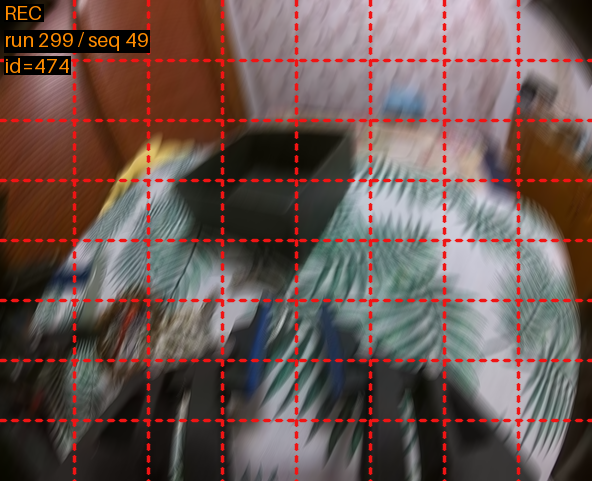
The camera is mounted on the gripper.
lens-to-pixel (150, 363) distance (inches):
2.5
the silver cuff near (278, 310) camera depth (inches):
5.9
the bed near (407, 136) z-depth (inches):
37.7
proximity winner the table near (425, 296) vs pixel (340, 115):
table near (425, 296)
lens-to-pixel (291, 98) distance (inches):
72.2
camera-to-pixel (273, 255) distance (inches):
6.9
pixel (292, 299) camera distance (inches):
6.0
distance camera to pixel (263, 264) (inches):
7.0
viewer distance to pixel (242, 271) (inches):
6.9
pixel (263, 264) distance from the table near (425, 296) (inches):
4.8
